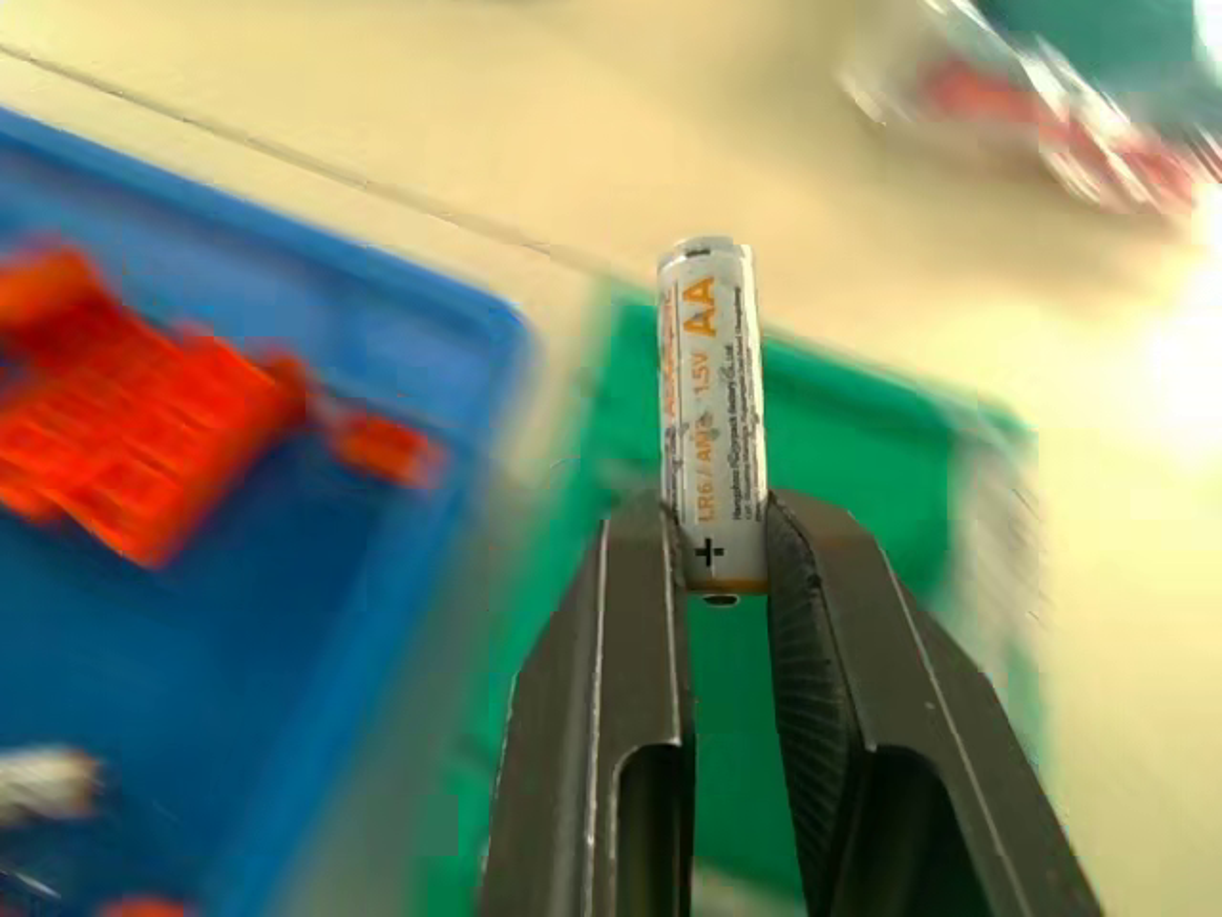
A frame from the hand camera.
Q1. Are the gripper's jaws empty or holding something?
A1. Holding something

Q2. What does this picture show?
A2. A dark two-fingered gripper holds a white AA battery above a green tray, next to a blue bin with red-orange items in it, on a pale surface.

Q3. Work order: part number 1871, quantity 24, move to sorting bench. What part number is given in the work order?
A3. 1871

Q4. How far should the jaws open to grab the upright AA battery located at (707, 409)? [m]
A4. 0.013

